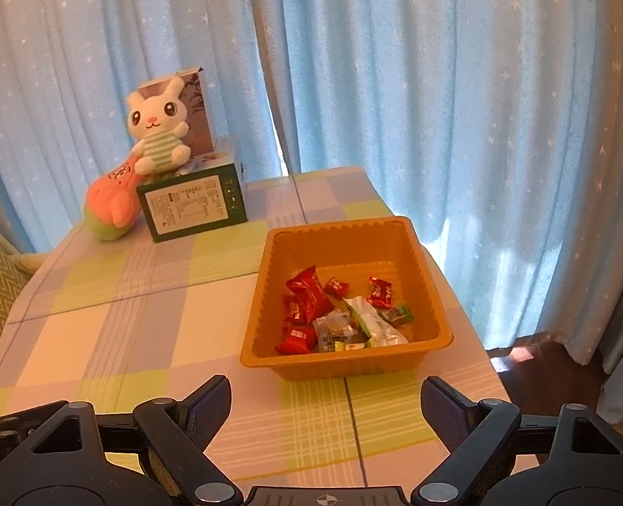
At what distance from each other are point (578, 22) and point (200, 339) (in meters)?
1.045

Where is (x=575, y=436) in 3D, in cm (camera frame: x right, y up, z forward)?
(6.1, -4.1, 6.6)

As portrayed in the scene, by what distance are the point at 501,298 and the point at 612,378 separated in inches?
21.67

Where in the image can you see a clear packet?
[332, 329]

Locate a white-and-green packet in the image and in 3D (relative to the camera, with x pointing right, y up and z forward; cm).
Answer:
(373, 322), at (7.3, -8.2, 44.8)

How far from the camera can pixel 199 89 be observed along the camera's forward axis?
2.428ft

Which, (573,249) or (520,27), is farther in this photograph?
(573,249)

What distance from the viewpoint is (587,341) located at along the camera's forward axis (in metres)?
1.116

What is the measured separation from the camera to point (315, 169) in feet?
3.426

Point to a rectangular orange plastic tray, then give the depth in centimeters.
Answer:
(283, 249), 58.6 centimeters

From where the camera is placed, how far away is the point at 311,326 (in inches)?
18.93

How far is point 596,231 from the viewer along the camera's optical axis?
98.4 centimetres

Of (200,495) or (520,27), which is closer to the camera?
(200,495)

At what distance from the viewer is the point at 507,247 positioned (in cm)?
102.1

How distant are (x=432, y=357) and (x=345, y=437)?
5.60 inches

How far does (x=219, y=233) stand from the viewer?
0.748 meters

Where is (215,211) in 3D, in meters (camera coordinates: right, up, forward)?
(-0.190, 0.084, 0.746)

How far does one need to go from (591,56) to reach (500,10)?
10.07 inches

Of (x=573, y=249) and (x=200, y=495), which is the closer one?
(x=200, y=495)

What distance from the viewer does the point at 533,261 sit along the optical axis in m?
1.017
